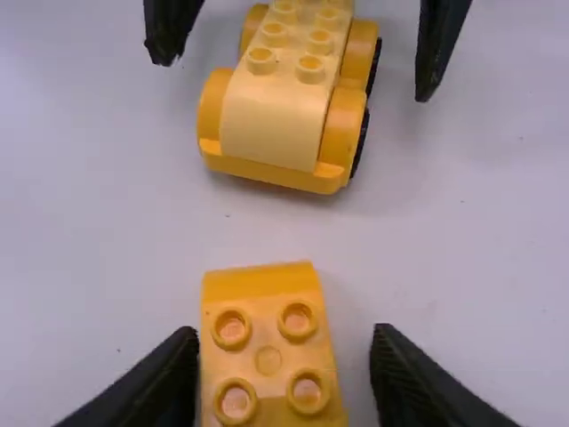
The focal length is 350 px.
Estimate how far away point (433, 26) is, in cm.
11.8
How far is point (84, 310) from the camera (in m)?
0.107
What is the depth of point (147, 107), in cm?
15.7
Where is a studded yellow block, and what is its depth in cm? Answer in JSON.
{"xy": [268, 362], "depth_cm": 8.1}
